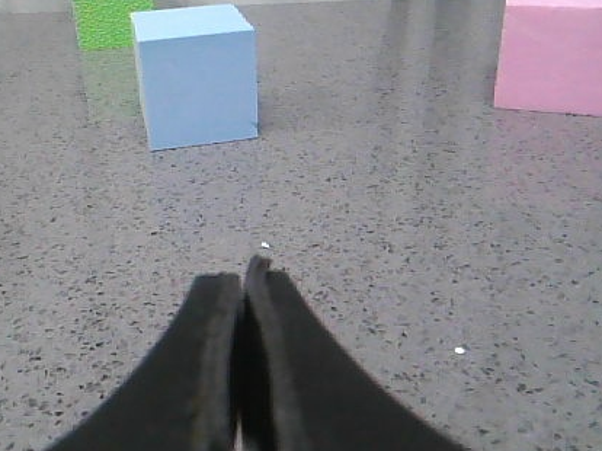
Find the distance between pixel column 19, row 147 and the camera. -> 14.9 in
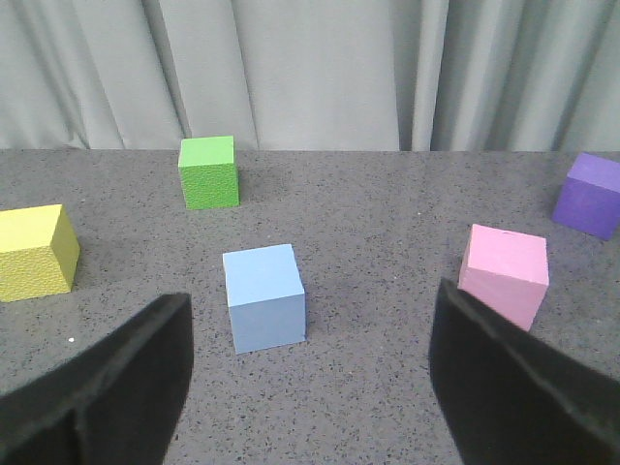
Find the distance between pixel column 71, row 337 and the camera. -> 16.3 in
